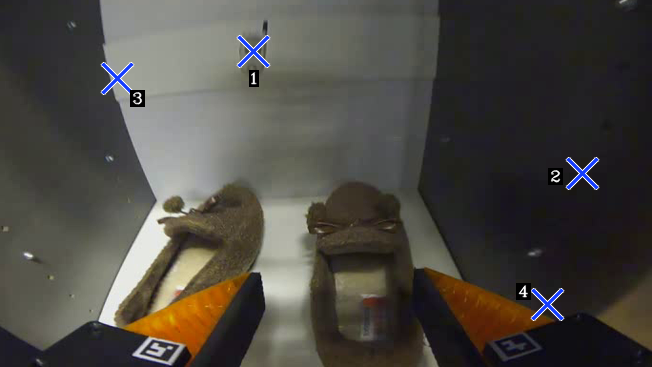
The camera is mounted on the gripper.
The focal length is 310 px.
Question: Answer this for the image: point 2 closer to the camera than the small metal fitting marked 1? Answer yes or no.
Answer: yes

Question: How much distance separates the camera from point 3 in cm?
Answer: 26.1cm.

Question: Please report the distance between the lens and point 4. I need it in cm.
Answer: Somewhere near 13.3cm.

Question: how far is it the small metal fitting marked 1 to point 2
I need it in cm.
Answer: Around 26.8cm.

